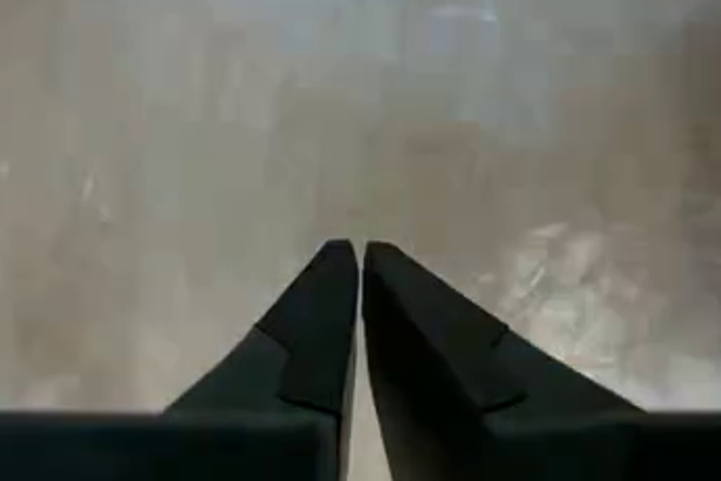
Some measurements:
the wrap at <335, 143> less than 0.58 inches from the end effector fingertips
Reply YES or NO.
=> NO
